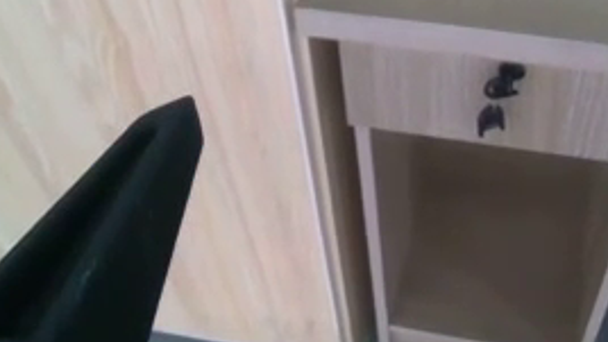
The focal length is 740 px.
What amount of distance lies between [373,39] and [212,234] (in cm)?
33.0

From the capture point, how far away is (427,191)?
102.9 cm

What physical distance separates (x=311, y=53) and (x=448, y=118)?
121 mm

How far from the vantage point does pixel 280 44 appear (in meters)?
0.574

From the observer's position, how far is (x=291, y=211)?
731mm

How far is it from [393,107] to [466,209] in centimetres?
44.2

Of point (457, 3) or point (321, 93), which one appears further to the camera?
point (321, 93)

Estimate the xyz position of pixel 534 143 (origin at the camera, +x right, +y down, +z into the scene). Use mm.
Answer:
(190, -22, 595)

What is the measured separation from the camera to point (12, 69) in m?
0.674

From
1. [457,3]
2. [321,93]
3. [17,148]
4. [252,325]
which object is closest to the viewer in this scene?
[457,3]

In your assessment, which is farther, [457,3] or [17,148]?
[17,148]

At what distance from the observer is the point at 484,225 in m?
0.991

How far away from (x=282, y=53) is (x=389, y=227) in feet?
0.992

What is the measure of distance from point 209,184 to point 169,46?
0.547 ft

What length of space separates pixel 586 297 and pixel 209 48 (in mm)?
533

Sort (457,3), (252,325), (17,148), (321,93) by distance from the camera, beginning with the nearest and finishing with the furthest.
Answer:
(457,3)
(321,93)
(17,148)
(252,325)

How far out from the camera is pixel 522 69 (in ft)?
1.753

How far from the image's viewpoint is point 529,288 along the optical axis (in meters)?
0.930

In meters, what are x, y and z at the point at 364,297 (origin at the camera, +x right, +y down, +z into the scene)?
(0.074, 0.153, 0.899)

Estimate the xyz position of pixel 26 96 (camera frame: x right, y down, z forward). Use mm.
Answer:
(-241, -67, 698)

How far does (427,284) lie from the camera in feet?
3.122

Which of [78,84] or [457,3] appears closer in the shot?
[457,3]

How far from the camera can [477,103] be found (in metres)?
0.571
